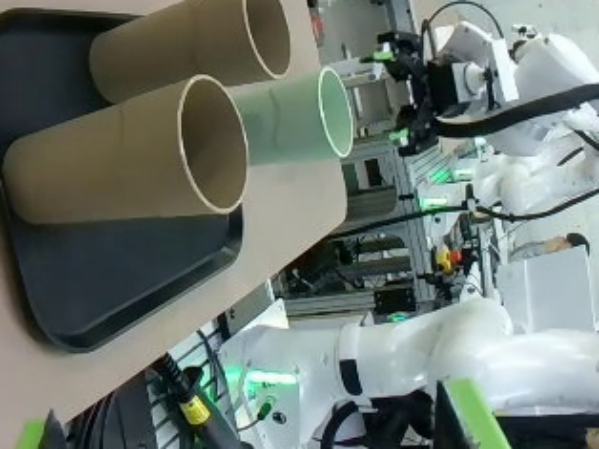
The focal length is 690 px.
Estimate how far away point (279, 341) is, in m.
1.074
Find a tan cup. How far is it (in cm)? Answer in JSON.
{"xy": [226, 35], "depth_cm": 51.5}
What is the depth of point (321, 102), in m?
0.621
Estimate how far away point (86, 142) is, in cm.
42.4
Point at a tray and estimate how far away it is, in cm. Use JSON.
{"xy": [96, 277], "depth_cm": 52.6}
